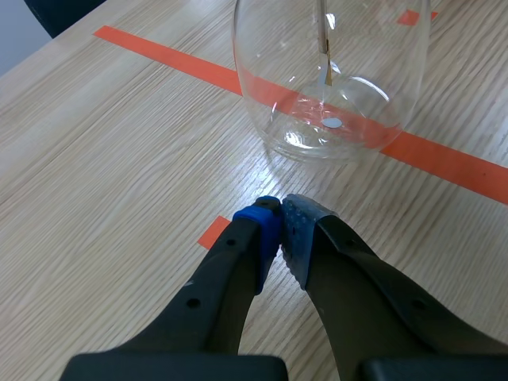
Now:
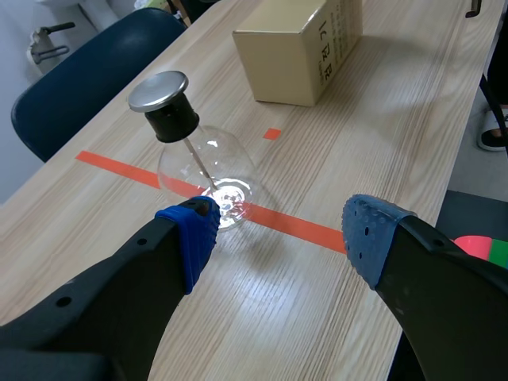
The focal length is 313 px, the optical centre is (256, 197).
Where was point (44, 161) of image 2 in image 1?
[53, 36]
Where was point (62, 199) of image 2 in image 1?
[66, 85]
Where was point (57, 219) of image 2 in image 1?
[55, 111]
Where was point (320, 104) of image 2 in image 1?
out of view
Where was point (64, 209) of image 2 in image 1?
[67, 98]
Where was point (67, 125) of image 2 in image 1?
out of view
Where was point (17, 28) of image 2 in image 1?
out of view
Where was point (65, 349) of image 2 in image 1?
on the gripper
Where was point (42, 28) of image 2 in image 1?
out of view
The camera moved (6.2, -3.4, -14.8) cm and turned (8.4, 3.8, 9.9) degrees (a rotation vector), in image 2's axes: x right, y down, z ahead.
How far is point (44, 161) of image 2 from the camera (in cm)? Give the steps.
Same point in image 1: (53, 36)
Lens distortion: small
With the camera's turn undone = (53, 36) rotated by (-8.4, -3.8, -9.9) degrees = (13, 122)
Parallax in y = 122 − 161 = -39 px
Pixels from centre = 122 − 197 = -75 px
Depth = (focal length × move down − pixels from centre × move ahead) ÷ parallax = (313 × (-3.4) − (-75) × (-14.8)) ÷ (-39) = (-1064.2 − 1110) ÷ (-39) = -2174.2 ÷ (-39) = 55.7 cm
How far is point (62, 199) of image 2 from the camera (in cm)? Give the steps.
Same point in image 1: (66, 85)
Lens distortion: small
With the camera's turn undone = (66, 85) rotated by (-8.4, -3.8, -9.9) degrees = (31, 166)
Parallax in y = 166 − 199 = -33 px
Pixels from centre = 166 − 197 = -31 px
Depth = (focal length × move down − pixels from centre × move ahead) ÷ parallax = (313 × (-3.4) − (-31) × (-14.8)) ÷ (-33) = (-1064.2 − 458.8) ÷ (-33) = -1523 ÷ (-33) = 46.2 cm
